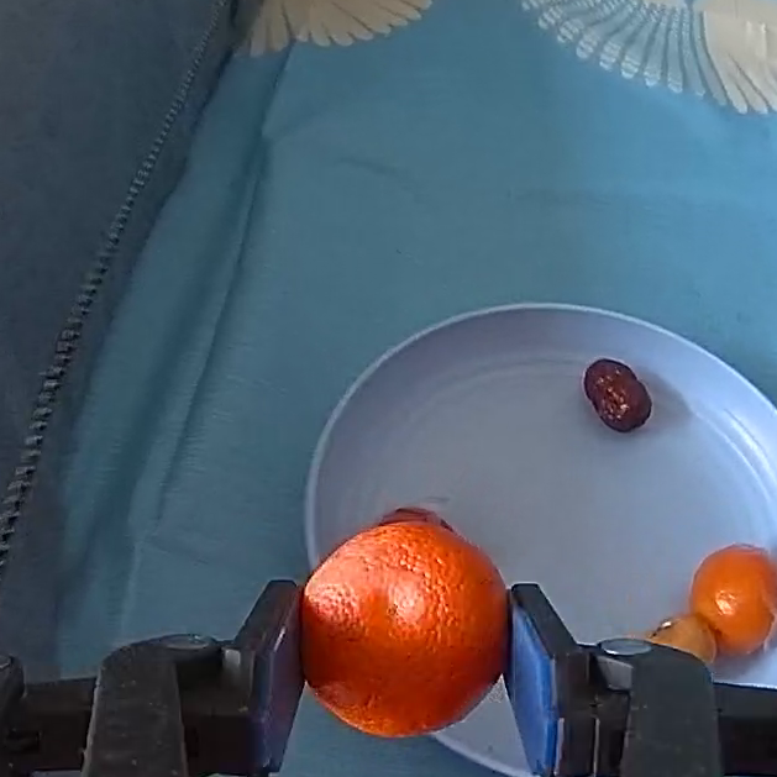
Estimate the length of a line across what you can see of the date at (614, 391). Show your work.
Actual size ≈ 3.3 cm
Opposite edges: (594, 360), (639, 428)
Size in the image = sqrt((639 - 594)^2 + (428 - 360)^2) = 82 px
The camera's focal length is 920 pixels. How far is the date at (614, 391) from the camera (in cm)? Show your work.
Depth = focal length * actual size / size in the image = 920 * 3.3 / 82 = 37.0 cm
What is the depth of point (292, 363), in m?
0.37
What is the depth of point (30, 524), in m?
0.29
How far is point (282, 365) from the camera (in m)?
0.36
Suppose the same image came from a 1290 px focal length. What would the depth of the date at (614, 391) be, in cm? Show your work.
Depth = focal length * actual size / size in the image = 1290 * 3.3 / 82 = 51.9 cm
